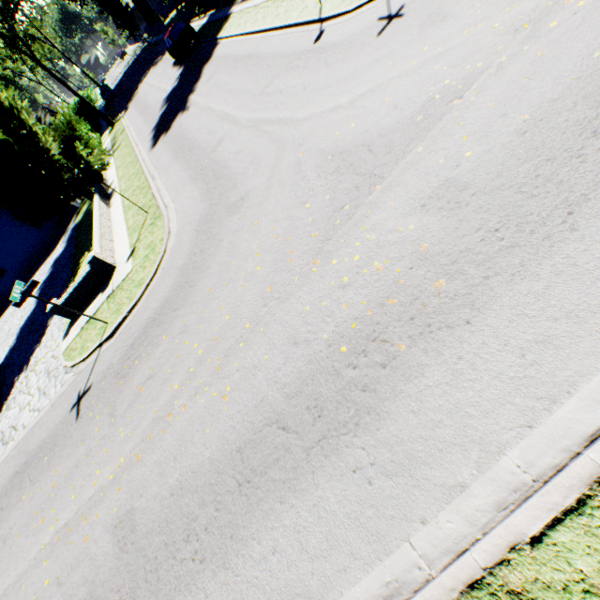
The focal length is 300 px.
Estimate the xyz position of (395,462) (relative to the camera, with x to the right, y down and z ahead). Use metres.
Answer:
(1.11, 1.90, 3.50)

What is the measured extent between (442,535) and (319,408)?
1.93 meters

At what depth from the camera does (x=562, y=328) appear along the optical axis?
3.15 meters

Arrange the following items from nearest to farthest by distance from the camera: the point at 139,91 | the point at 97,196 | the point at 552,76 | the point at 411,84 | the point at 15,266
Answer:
the point at 552,76 < the point at 411,84 < the point at 97,196 < the point at 15,266 < the point at 139,91

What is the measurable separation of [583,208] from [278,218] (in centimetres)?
517

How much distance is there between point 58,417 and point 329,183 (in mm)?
10341

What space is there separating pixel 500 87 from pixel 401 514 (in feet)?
21.1

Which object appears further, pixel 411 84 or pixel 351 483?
pixel 411 84

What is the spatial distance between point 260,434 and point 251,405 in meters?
0.51

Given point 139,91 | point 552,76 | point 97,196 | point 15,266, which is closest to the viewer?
point 552,76

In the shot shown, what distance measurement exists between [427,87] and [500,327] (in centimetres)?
514

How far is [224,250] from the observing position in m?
7.70

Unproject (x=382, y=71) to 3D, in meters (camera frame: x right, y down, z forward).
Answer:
(1.94, -5.39, 7.08)

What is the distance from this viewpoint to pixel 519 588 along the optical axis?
249 cm

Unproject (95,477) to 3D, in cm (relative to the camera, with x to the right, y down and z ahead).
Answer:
(-459, 398, 672)

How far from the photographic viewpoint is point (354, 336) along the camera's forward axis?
14.8 feet

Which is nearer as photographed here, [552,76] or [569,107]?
[569,107]

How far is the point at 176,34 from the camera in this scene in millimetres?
23109

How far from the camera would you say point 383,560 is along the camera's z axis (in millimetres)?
3172

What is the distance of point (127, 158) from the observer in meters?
19.7

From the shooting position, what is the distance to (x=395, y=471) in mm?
3459

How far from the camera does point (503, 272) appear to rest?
3697mm

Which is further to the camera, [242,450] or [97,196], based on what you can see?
[97,196]
